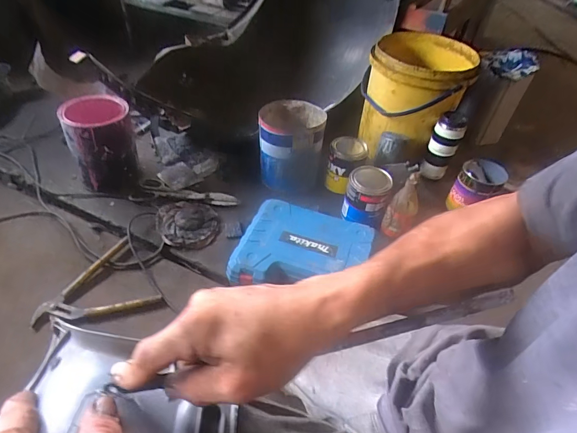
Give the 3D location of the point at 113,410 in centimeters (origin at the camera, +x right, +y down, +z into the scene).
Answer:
(-10.9, 12.0, 22.0)

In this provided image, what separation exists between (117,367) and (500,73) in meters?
1.19

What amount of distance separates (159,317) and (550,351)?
642mm

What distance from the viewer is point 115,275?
748mm

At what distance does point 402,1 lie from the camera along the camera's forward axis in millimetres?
1023

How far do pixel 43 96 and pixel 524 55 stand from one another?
1437mm

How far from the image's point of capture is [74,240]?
801mm

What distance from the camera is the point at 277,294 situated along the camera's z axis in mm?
235

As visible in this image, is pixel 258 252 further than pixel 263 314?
Yes

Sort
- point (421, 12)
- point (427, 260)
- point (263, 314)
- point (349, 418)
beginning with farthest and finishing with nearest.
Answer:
point (421, 12) > point (349, 418) > point (427, 260) > point (263, 314)

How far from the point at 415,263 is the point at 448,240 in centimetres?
3.9

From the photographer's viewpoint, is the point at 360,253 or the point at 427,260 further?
the point at 360,253

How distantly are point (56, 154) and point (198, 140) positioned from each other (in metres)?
0.49

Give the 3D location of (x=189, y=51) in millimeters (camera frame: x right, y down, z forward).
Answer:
(-281, -466, 1019)

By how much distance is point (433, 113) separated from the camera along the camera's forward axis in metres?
0.96

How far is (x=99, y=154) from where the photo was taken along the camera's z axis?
2.834 ft

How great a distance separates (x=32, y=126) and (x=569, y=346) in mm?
1319

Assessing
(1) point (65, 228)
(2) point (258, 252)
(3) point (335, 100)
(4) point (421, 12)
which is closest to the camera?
(2) point (258, 252)

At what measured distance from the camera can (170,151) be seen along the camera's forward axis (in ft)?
3.42

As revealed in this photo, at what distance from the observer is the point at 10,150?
1033 millimetres

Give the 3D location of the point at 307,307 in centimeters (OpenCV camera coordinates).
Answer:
(1.1, 5.6, 22.6)

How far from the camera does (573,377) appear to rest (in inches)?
9.30
